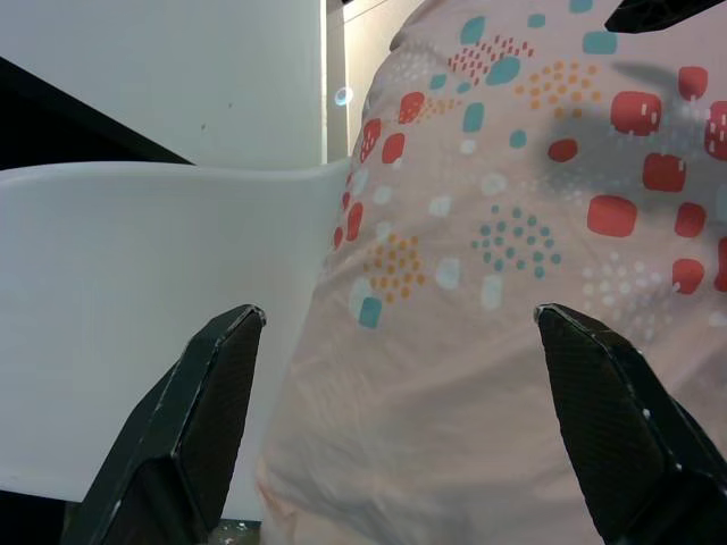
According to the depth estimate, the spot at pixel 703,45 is 33.7 cm from the camera.
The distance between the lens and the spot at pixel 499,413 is 31.1 cm.
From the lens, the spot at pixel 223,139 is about 79.5 cm away.
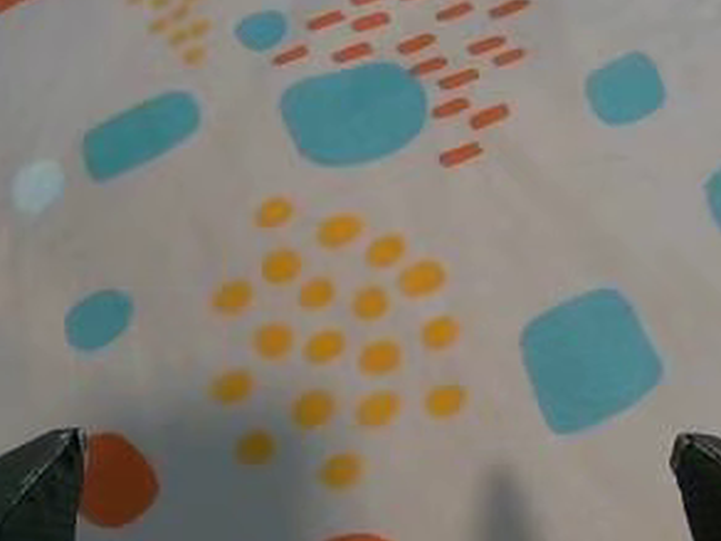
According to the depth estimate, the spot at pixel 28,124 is 24.0 cm from the camera.
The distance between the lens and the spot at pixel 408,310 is 20.4 cm.
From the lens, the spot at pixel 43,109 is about 24.1 cm away.
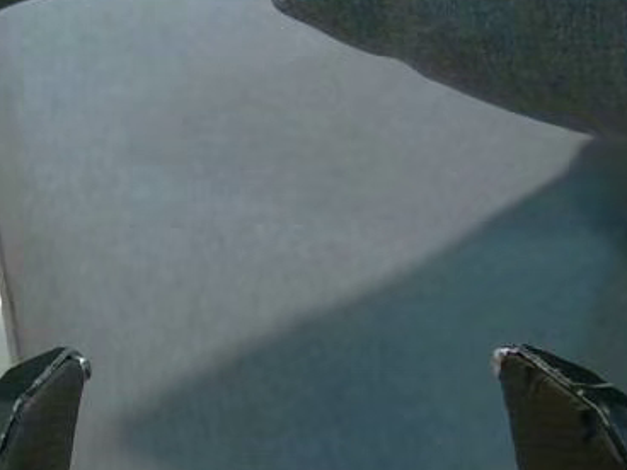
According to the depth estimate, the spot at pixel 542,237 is 36.0 cm from the camera.
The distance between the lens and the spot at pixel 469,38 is 18.9 cm.
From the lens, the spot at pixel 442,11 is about 18.7 cm away.
